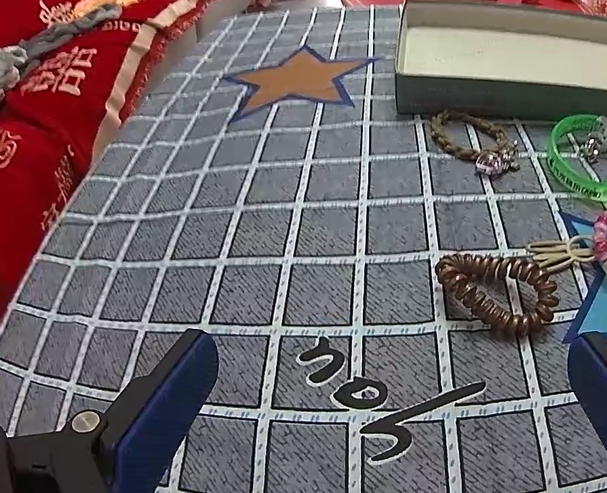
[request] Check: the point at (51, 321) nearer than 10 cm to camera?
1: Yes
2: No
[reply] 2
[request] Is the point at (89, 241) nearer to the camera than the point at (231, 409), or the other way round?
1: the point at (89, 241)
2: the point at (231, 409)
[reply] 2
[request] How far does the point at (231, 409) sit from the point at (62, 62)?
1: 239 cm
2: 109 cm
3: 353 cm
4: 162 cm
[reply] 2
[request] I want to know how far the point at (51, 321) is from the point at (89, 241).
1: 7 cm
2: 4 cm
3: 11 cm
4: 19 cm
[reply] 1
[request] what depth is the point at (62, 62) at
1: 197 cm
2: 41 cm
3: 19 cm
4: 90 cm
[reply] 4
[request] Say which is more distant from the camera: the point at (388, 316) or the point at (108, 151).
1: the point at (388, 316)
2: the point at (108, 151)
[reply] 2
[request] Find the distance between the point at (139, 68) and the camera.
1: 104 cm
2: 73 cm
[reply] 1
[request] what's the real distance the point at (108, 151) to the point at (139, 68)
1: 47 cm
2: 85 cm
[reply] 2
